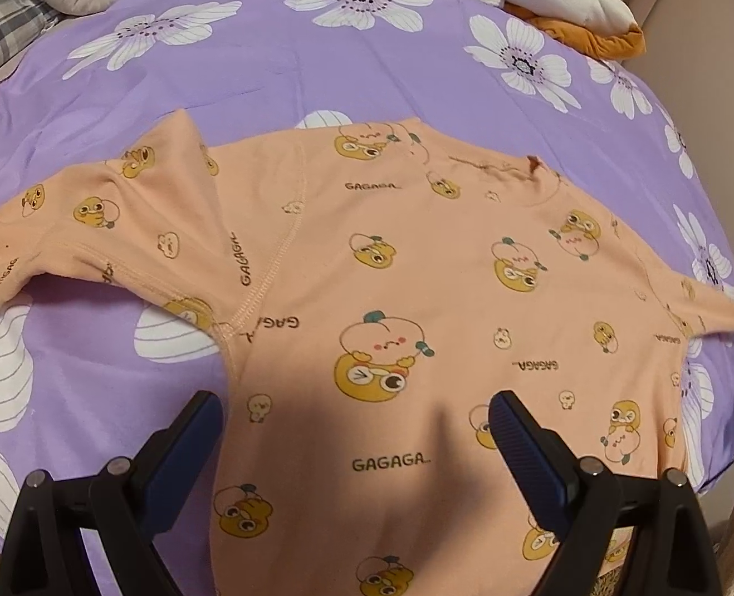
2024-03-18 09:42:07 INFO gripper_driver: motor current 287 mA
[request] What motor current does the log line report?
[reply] The log line reports a motor current of 287 mA.
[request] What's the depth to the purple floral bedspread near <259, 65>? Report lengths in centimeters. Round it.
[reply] 27
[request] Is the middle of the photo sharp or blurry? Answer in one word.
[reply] Sharp
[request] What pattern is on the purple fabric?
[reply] It has large white flowers with thin dark lines on the petals.
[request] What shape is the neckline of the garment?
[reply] Round
